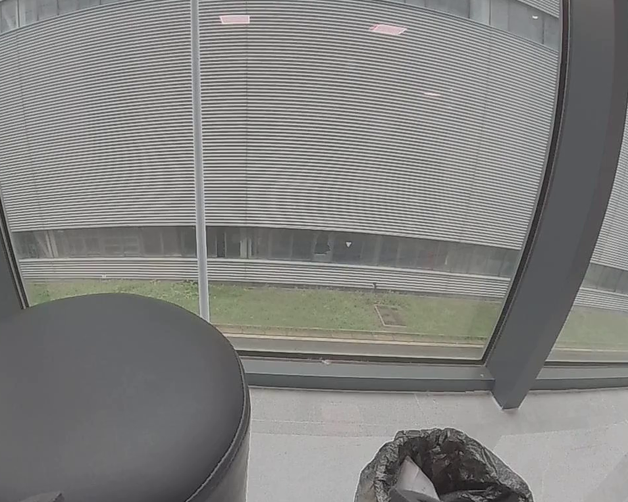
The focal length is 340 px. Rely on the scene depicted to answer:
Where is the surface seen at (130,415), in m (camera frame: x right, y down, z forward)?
(-0.116, 0.104, 0.179)

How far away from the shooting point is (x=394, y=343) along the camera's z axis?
94.1 cm

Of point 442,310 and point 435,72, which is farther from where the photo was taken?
point 442,310

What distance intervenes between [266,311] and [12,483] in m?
0.749

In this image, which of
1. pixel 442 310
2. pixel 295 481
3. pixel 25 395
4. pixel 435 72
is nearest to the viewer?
pixel 25 395

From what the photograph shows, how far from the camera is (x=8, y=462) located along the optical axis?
0.396 feet

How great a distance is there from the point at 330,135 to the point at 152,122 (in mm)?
378

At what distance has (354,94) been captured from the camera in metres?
0.727

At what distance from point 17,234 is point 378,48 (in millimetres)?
961

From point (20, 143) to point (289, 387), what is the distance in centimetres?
91.6

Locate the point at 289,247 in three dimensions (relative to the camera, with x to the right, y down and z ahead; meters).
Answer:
(-0.055, -0.008, 0.815)

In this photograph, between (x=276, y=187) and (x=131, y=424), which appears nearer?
(x=131, y=424)

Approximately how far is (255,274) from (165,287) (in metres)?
0.230

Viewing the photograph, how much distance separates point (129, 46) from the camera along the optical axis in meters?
0.613

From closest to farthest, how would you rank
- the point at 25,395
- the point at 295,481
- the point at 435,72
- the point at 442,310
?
the point at 25,395 < the point at 295,481 < the point at 435,72 < the point at 442,310

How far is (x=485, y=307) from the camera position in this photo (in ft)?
3.090

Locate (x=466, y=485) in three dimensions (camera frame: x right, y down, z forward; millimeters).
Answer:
(254, 336, 438)

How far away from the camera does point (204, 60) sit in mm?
655

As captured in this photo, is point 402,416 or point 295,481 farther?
point 402,416

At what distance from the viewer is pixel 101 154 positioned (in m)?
0.670

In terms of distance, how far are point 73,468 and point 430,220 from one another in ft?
2.770

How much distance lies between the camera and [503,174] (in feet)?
2.702

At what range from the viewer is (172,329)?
273 mm
